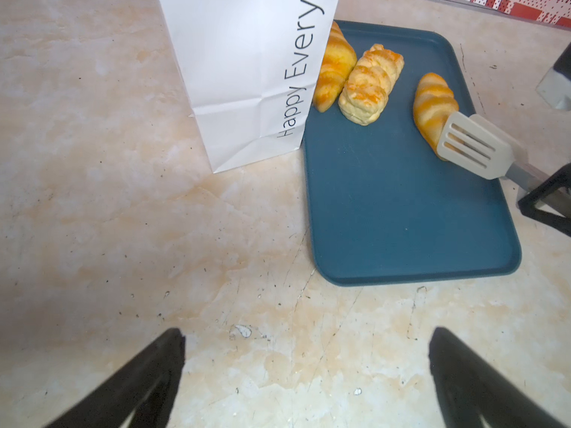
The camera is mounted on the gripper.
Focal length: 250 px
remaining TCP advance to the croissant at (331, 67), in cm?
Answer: 30.4 cm
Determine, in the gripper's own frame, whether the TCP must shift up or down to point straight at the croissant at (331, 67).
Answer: up
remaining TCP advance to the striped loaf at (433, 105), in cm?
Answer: 29.4 cm
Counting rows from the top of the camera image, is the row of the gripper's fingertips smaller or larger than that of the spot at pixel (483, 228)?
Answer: larger
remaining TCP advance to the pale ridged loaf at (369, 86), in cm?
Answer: 28.6 cm
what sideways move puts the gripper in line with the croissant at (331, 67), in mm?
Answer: right by 37 mm
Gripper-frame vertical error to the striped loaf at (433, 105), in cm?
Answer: up by 4.0 cm
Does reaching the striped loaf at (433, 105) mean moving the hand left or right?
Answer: right
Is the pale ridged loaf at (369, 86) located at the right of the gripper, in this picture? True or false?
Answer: true
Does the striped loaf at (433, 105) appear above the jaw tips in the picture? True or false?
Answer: true
